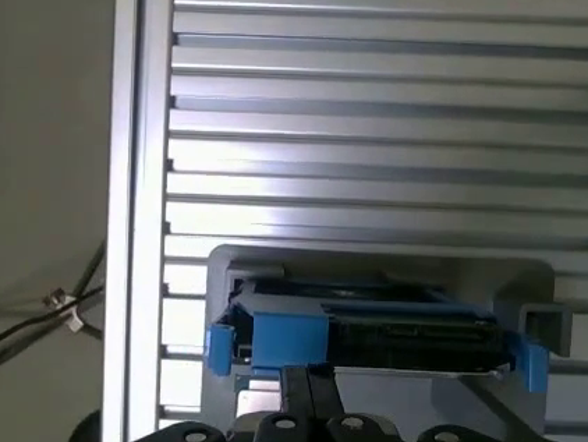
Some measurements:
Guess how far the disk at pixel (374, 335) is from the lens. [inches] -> ~7.7 inches.
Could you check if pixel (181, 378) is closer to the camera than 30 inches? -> Yes.
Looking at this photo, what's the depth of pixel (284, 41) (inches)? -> ~13.7 inches.
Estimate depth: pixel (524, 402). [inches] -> ~14.0 inches.
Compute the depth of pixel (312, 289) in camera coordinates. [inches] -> ~11.7 inches.
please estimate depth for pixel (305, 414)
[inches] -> ~5.2 inches.
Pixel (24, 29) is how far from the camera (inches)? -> ~44.5 inches.
